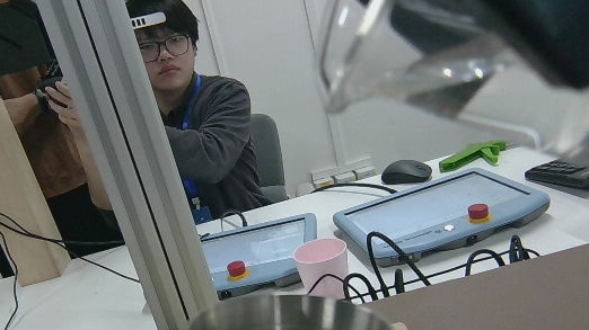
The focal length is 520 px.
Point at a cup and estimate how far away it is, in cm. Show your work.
Pixel: (318, 257)
Opposite edges: (297, 268), (348, 268)
Apparent size = 348 - 297 = 51 px
Physical size ≈ 6.9 cm
Distance = focal length * physical size / apparent size = 520 * 6.9 / 51 = 70.4 cm
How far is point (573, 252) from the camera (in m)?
0.526
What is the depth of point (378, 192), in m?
1.100
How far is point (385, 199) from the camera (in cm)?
97.6
